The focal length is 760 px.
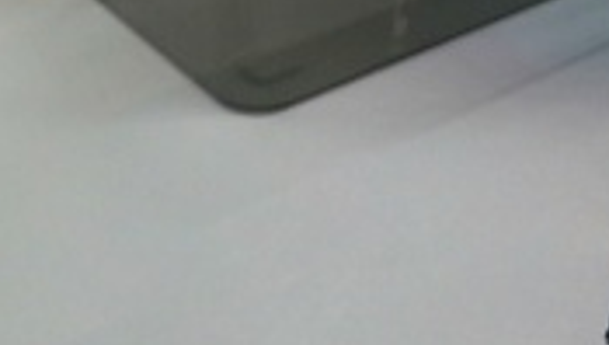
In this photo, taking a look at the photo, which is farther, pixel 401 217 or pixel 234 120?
pixel 234 120

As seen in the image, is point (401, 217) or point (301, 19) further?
point (301, 19)

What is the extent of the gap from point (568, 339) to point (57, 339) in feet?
0.468

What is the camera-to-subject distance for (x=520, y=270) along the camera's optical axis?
23.9cm

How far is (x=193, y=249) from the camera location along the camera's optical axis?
0.242m

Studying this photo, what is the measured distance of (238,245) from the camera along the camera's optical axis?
9.60 inches

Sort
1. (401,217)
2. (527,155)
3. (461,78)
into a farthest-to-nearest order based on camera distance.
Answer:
(461,78) > (527,155) > (401,217)

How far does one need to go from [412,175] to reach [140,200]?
0.311 ft

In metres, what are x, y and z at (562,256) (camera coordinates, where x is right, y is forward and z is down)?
(0.076, 0.244, 0.025)

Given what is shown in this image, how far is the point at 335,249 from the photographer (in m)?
0.244

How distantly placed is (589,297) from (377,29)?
132 mm

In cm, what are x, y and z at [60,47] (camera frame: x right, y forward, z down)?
(-11.5, 34.3, -5.9)

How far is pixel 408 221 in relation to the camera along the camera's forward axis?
255 millimetres

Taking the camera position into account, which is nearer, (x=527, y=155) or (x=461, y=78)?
(x=527, y=155)

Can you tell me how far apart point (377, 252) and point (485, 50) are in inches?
5.24

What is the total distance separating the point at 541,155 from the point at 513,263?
0.057m

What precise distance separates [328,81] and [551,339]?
134 millimetres

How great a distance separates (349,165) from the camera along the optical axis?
27.7 centimetres

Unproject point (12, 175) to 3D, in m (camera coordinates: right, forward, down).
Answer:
(-0.109, 0.270, 0.001)

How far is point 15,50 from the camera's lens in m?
0.341

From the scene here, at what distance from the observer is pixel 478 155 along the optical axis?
283mm

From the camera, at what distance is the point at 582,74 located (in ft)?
1.061

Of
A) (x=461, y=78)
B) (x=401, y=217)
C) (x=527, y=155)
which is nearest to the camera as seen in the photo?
(x=401, y=217)
